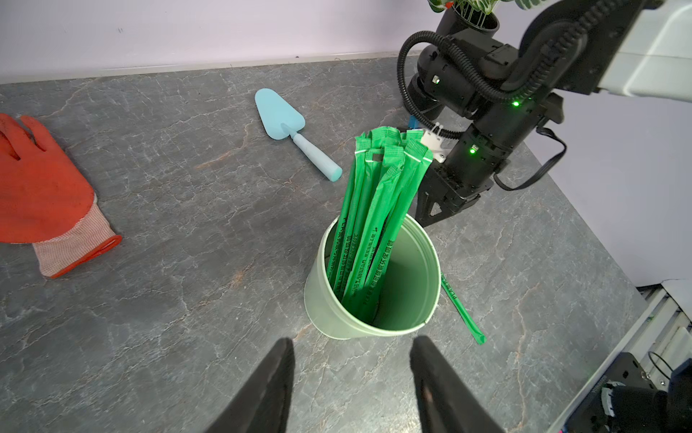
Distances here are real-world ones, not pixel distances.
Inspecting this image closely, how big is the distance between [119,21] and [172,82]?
97mm

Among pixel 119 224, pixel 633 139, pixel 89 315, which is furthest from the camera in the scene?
pixel 633 139

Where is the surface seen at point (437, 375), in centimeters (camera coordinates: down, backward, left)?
(4.6, -7.3, -2.7)

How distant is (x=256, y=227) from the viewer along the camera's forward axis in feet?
1.133

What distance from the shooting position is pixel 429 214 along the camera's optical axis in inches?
12.33

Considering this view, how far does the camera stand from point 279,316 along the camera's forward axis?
12.03 inches

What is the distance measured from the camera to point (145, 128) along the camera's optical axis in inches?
14.35

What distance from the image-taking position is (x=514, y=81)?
0.678 ft

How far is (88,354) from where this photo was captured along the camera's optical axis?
248 millimetres

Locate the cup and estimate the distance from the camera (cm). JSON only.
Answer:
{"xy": [325, 300], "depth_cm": 19.5}

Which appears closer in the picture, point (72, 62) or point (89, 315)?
point (89, 315)

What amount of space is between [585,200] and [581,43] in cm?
53.2

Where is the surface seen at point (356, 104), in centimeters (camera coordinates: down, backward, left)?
(-20.9, -50.1, -1.5)

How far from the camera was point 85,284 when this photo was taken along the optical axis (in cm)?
27.1

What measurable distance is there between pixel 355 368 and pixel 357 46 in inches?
24.55

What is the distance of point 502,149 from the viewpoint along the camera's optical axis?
249 mm

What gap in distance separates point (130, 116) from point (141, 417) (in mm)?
372

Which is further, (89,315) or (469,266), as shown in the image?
(469,266)
